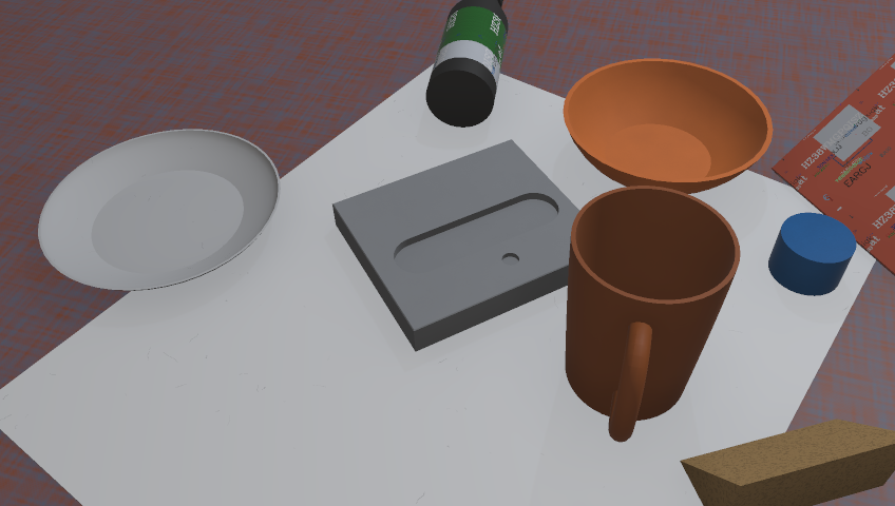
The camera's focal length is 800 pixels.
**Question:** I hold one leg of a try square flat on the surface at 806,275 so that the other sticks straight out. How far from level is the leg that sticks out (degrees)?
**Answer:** 0

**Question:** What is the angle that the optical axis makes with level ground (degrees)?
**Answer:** 46

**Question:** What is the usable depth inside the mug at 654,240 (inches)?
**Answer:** 4

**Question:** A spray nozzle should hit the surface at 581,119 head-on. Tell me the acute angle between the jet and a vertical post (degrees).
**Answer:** 54

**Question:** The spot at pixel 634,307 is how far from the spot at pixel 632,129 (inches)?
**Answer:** 10

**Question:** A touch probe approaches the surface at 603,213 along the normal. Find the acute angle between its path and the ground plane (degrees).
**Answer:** 2

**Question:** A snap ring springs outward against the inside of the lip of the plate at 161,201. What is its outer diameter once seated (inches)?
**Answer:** 5

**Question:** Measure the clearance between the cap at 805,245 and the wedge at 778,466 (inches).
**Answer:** 3

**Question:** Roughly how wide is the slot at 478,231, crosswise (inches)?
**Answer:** 1

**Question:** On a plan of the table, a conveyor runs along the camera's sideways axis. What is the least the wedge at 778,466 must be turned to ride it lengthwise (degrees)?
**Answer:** 15

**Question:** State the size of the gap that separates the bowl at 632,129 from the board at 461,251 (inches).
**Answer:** 1

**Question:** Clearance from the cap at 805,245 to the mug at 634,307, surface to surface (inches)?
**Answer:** 3

